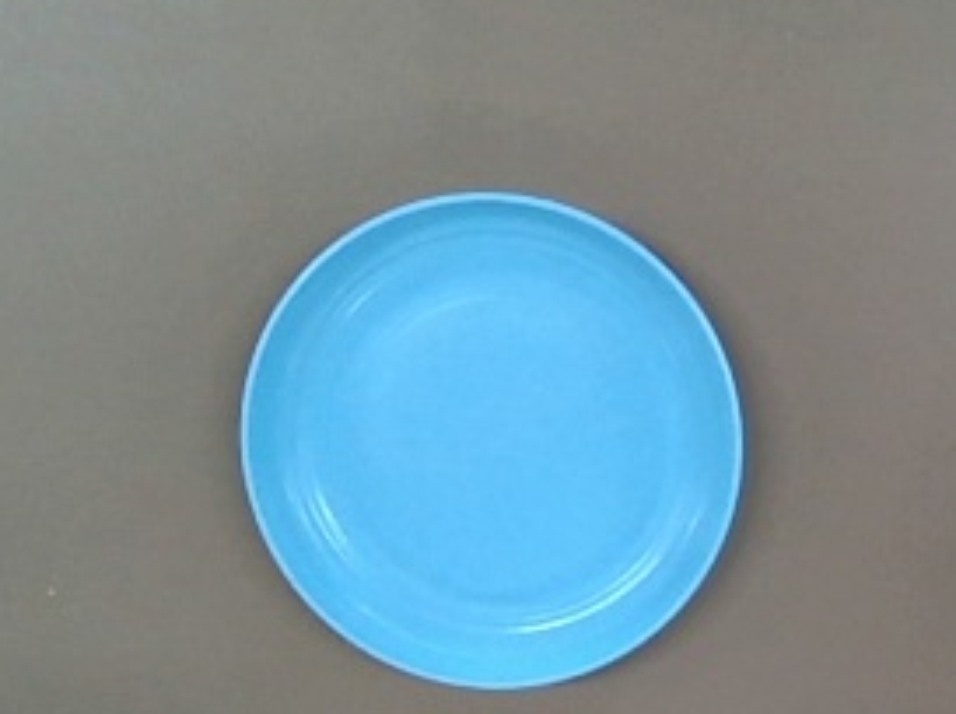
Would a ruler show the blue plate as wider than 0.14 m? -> Yes
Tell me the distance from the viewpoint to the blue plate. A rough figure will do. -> Depth: 0.55 m.
